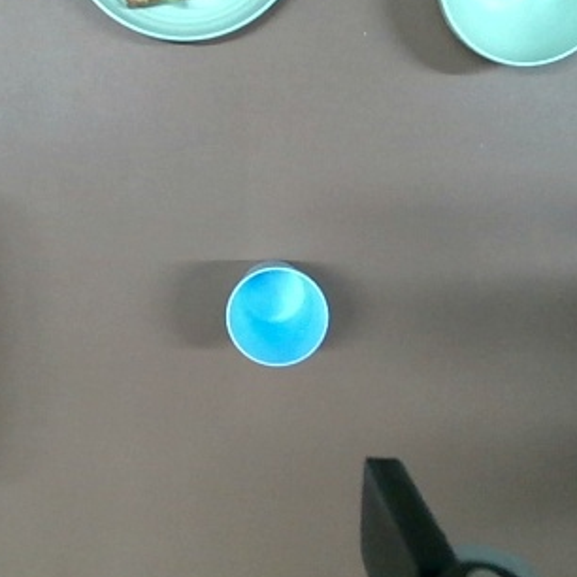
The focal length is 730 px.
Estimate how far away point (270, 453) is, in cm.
65.6
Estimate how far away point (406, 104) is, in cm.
61.1
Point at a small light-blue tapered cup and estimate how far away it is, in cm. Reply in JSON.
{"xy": [278, 315], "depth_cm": 62.0}
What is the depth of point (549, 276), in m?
0.63
